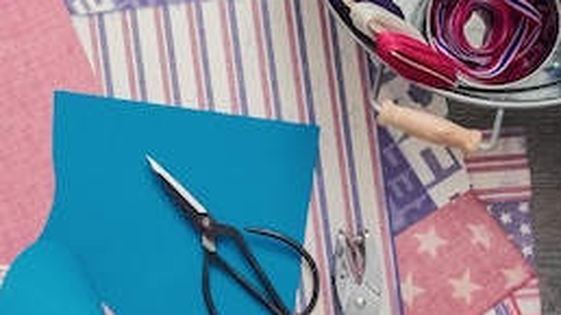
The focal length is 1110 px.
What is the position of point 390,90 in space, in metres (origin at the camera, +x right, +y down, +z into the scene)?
(0.08, -0.05, 0.79)

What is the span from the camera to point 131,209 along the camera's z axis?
0.78m

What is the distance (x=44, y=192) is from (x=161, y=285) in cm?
11

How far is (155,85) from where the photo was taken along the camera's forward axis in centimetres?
79

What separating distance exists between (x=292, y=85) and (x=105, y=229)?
17cm

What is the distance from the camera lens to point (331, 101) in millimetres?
791

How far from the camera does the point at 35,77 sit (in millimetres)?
783

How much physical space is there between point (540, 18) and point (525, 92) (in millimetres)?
51

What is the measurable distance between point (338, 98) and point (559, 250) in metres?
0.19

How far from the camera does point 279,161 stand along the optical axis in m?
0.78

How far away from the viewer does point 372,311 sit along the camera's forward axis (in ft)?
2.49

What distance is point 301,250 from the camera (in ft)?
2.53

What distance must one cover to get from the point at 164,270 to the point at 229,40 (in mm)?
170

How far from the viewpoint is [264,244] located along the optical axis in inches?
30.5

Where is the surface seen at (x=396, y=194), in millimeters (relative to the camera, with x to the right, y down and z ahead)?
(82, 26, 788)

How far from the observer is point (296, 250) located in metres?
0.77

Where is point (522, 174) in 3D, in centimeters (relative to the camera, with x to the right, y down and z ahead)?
(17, 1, 79)

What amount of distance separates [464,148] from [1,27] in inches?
13.2
